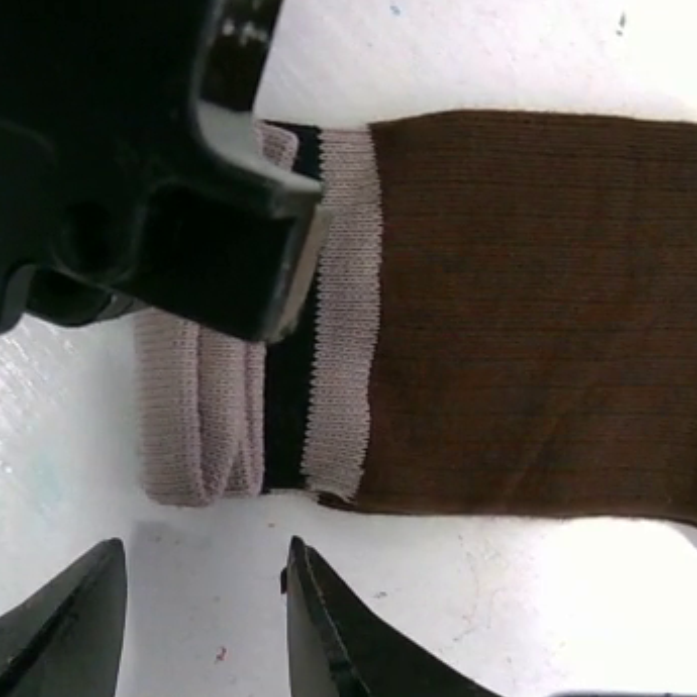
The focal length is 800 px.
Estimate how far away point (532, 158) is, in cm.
15.5
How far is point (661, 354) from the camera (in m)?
0.16
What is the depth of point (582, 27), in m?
0.16
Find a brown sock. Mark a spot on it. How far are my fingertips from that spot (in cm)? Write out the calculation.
Where the fingertips would meet: pixel (204, 561), depth ≈ 14.9 cm
Brown sock: pixel (609, 306), depth ≈ 16.1 cm
Forward = object depth - fingertip depth = 16.1 - 14.9 = 1.2 cm
Right of the fingertips ≈ 8.2 cm
Down from the fingertips ≈ -5.0 cm
Total distance = √(forward² + right² + down²) = √(1.2² + 8.2² + (-5.0)²) = 9.7 cm
